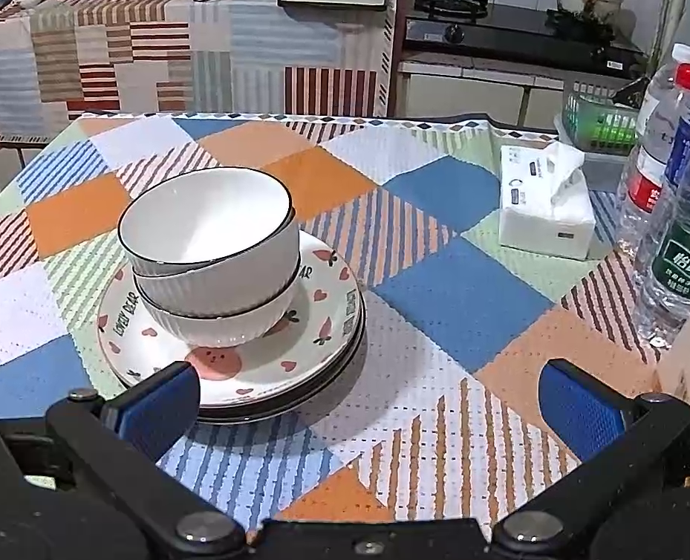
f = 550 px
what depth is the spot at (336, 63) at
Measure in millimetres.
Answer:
1389 mm
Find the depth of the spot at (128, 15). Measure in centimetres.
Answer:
133.0 cm
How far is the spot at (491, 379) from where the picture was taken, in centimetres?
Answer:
41.1 cm
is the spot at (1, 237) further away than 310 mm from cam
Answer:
yes
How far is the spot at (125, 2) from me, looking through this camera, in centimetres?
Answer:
135.1 cm
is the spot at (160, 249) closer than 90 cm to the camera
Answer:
yes
